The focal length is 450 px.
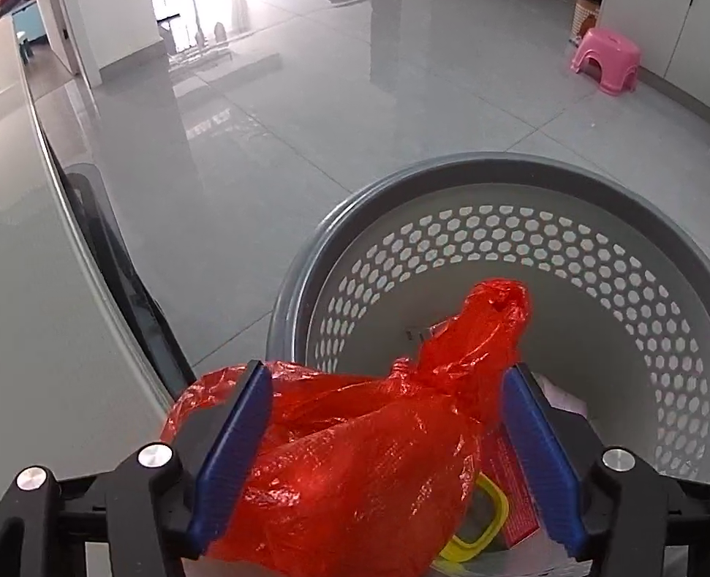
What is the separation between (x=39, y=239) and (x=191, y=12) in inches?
111.56

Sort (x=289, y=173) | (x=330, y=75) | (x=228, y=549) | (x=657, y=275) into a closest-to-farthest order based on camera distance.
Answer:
(x=228, y=549) → (x=657, y=275) → (x=289, y=173) → (x=330, y=75)

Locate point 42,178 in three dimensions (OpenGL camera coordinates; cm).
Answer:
(-20.9, 6.8, -23.9)

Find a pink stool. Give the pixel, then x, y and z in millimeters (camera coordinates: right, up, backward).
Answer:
[607,59], at (1130, 1019, -1590)

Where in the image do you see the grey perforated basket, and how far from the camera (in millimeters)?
(534, 169), 262 millimeters

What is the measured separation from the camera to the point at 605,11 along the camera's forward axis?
164.6cm

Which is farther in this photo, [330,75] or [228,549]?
[330,75]

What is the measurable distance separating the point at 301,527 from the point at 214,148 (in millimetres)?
1515

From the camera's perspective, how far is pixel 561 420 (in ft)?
0.285

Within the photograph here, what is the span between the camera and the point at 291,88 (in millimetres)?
1655

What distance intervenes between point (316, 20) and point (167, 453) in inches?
98.60

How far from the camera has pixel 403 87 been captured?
1.653 meters

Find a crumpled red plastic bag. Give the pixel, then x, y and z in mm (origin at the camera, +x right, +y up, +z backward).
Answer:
(359, 469), at (1, -48, -112)

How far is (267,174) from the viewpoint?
1350 millimetres

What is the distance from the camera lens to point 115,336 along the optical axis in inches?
6.83

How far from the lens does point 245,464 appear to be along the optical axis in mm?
95

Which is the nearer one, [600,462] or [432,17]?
[600,462]

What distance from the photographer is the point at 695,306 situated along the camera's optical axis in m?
0.220

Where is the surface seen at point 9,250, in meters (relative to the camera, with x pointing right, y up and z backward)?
(-0.202, 0.017, -0.203)

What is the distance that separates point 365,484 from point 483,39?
234.9 cm
